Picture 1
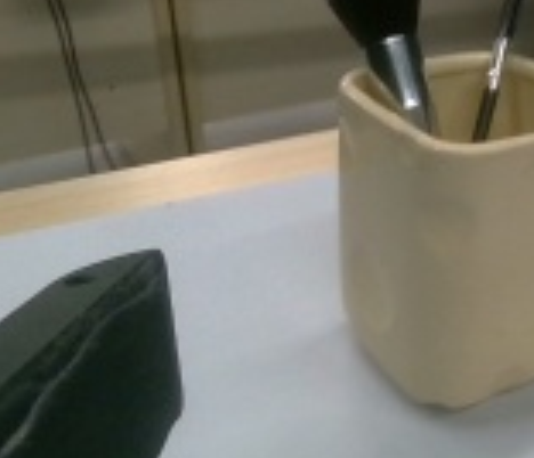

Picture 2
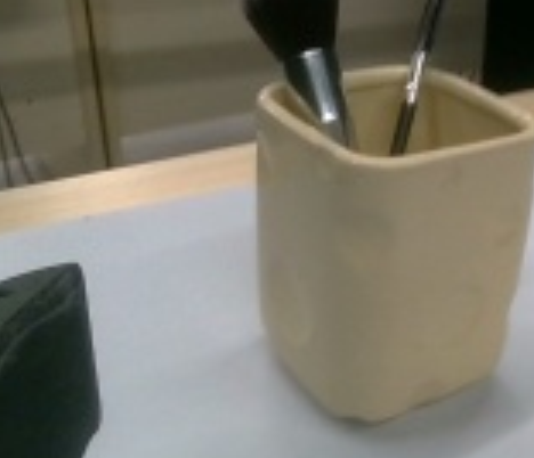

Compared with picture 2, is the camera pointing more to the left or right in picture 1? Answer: left
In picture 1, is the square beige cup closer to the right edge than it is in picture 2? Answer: yes
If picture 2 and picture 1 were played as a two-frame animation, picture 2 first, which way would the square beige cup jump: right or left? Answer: right
